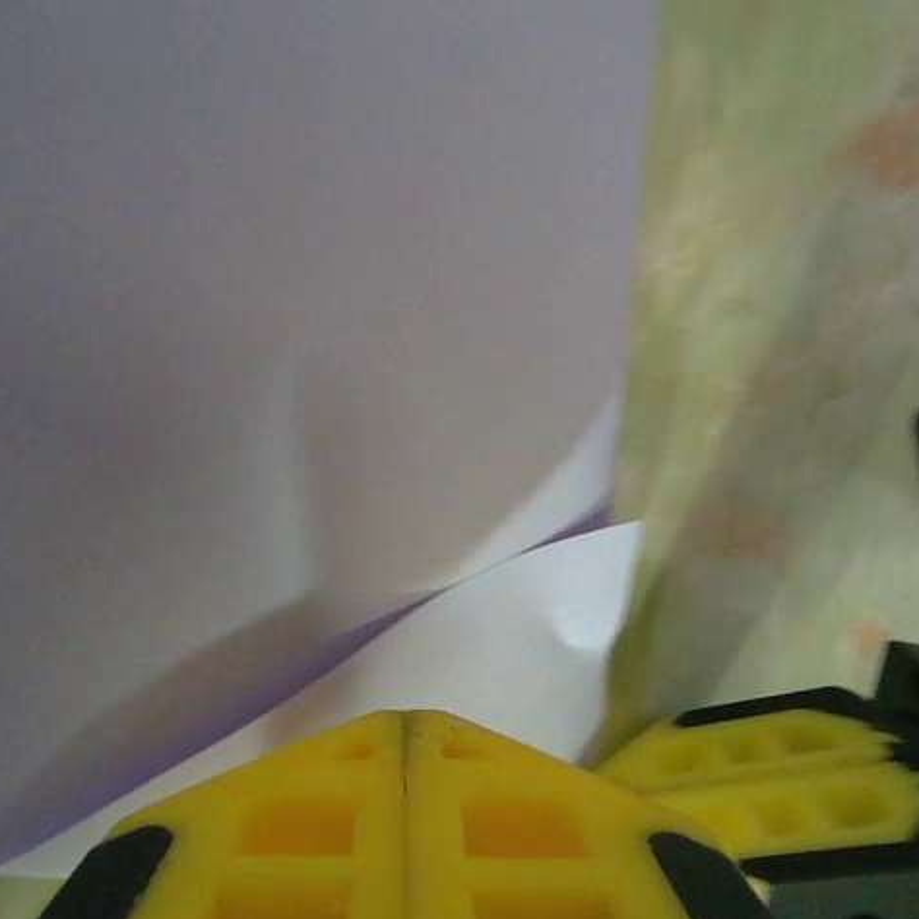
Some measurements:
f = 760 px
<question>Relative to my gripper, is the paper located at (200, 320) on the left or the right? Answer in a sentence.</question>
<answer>That's left.</answer>
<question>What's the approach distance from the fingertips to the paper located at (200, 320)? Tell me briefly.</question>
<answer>Roughly 0.006 m ahead of the tips.</answer>
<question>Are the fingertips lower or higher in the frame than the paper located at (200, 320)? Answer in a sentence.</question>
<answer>The fingertips are lower in the frame.</answer>
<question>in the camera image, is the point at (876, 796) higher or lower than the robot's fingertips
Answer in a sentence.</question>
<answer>The point at (876, 796) is lower in the camera image.</answer>
